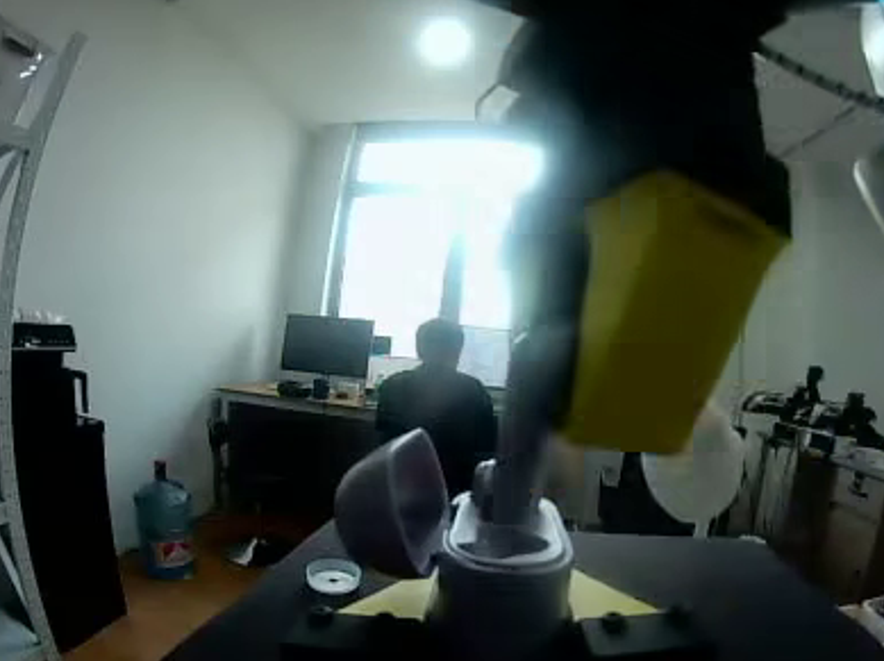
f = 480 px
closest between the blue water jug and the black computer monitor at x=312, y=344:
The blue water jug
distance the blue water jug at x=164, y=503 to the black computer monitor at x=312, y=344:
52.7 inches
